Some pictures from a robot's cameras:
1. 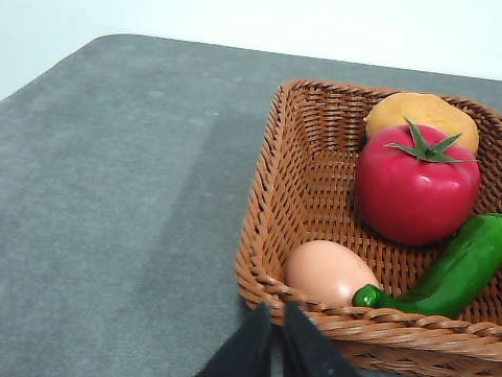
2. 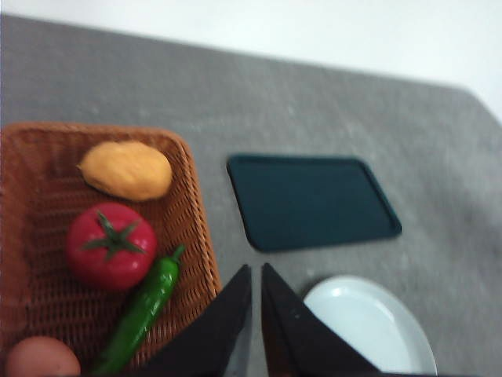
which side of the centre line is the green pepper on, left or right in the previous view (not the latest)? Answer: Right.
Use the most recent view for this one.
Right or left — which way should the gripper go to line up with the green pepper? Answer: Left.
